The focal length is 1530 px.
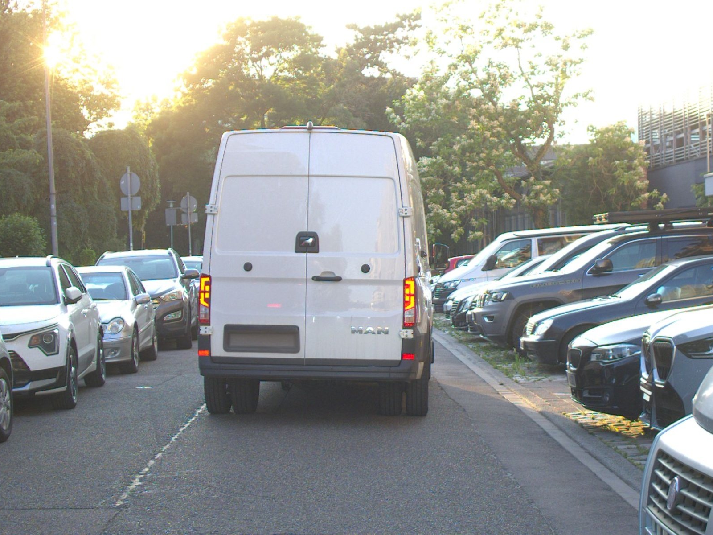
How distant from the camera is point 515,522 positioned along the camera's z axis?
8608mm

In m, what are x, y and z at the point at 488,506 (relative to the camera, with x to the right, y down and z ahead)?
(0.80, 1.43, 9.22)

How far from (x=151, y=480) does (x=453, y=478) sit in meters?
2.04

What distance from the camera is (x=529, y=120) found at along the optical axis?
64.9 m

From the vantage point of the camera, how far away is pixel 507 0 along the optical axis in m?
68.6

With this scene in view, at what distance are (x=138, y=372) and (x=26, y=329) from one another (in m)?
5.45

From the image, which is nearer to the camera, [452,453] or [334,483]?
[334,483]

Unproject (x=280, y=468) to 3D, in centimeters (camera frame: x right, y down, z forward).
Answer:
(-54, 141, 1074)

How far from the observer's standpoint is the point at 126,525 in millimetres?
8642

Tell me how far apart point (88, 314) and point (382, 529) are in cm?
808

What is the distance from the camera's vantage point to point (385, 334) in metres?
12.9

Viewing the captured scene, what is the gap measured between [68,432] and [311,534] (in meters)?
5.36

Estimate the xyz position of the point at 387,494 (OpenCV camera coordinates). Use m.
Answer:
(0.20, 1.41, 9.58)

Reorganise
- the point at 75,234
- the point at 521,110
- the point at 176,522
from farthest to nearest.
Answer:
1. the point at 521,110
2. the point at 75,234
3. the point at 176,522

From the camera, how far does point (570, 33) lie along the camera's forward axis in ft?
219

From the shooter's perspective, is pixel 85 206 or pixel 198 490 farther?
pixel 85 206

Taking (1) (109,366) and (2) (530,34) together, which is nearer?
(1) (109,366)

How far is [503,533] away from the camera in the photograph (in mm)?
8262

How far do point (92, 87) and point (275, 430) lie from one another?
67.4 m

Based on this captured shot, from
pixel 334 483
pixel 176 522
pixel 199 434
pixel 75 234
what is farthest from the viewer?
pixel 75 234

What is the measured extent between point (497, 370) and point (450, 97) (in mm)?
46727

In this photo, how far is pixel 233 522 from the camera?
340 inches

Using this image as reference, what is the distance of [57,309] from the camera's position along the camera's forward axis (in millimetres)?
15122
